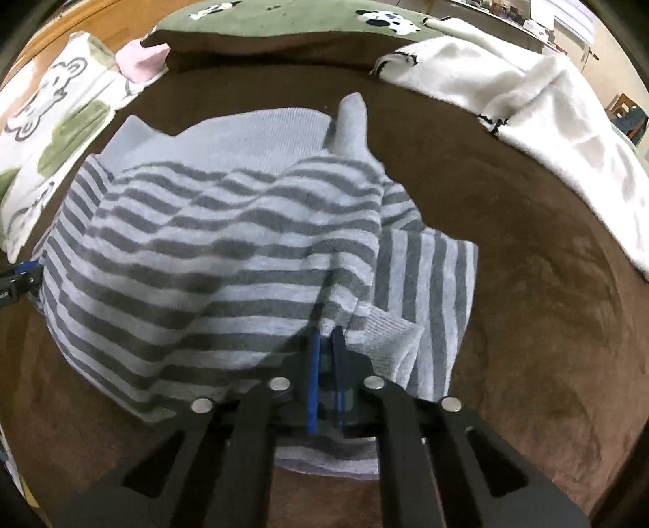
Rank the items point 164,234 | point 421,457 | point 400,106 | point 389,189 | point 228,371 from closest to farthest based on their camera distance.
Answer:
point 421,457 → point 228,371 → point 164,234 → point 389,189 → point 400,106

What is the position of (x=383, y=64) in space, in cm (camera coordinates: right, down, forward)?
(10.2, -34.7, 30.3)

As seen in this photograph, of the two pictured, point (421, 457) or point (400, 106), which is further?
point (400, 106)

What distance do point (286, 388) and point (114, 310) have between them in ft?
0.394

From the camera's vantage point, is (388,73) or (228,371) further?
(388,73)

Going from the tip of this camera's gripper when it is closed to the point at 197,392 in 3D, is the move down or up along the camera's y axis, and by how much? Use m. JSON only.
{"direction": "down", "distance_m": 0.026}

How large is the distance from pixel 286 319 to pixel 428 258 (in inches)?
3.79

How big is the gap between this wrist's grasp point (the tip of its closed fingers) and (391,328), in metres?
0.037

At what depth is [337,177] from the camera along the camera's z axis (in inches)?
6.38

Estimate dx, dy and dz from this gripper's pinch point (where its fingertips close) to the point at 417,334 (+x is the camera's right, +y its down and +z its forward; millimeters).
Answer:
(52, -1, 1)

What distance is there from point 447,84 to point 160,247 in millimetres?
434

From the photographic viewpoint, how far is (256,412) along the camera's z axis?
0.062 metres

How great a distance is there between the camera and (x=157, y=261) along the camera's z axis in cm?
12.5

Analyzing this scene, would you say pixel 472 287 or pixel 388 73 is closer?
pixel 472 287

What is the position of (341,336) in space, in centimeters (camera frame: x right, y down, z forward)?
(0.8, 2.9, 10.7)

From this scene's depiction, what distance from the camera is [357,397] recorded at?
0.073m

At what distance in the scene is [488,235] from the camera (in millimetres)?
193

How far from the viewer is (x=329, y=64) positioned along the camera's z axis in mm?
354

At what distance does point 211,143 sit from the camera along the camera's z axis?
182 millimetres

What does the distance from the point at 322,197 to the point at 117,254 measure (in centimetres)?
14.8

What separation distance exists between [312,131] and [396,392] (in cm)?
18.4

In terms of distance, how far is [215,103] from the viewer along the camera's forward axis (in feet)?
1.014

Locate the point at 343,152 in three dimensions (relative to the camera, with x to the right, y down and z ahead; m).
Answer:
(0.015, -0.088, 0.171)

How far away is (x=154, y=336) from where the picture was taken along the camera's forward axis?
11.0cm

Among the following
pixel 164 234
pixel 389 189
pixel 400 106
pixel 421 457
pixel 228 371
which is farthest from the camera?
pixel 400 106

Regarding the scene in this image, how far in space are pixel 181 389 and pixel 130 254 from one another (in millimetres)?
92

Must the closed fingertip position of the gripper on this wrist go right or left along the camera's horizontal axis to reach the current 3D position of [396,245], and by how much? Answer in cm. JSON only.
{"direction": "right", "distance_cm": 4.5}
